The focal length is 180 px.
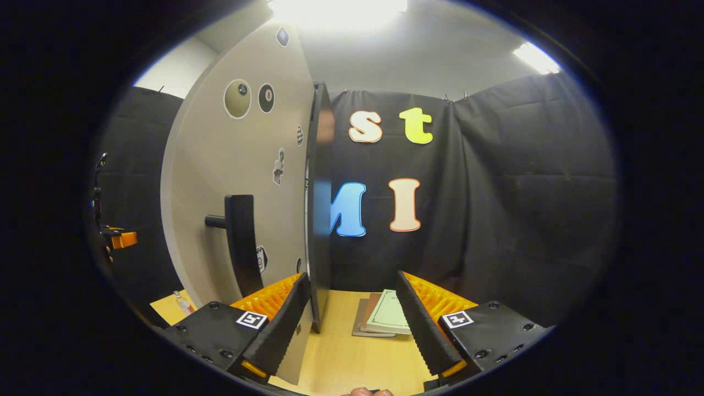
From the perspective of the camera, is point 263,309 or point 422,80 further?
point 422,80

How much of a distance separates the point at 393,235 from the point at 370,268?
0.747 feet

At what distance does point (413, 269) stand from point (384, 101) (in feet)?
3.782

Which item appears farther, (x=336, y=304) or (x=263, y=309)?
(x=336, y=304)

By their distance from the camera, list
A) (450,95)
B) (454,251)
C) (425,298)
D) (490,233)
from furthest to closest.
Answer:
1. (450,95)
2. (454,251)
3. (490,233)
4. (425,298)

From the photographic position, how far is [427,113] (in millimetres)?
918

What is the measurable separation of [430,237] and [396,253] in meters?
0.209

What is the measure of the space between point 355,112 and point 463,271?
46.69 inches

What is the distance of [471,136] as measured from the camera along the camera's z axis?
0.779 metres

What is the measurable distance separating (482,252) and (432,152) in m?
0.675

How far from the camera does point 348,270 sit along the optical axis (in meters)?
0.854

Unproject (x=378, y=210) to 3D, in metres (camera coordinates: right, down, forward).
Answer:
(0.127, 0.048, 0.876)

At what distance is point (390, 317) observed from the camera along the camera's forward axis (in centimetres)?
46.8

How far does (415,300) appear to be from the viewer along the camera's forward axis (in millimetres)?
94

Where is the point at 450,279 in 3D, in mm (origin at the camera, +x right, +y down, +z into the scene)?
(542, 484, 784)

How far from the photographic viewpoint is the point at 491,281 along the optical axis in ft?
1.779

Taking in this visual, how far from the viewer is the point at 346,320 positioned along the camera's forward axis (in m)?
0.571

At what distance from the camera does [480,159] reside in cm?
73.0

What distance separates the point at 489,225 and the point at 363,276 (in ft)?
2.326

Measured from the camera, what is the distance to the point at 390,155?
89.7 centimetres

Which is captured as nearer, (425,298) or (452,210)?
(425,298)

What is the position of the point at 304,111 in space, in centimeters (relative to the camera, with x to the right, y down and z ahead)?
(-11.4, -24.4, 35.1)

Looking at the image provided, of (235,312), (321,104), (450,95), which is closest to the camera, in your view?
(235,312)
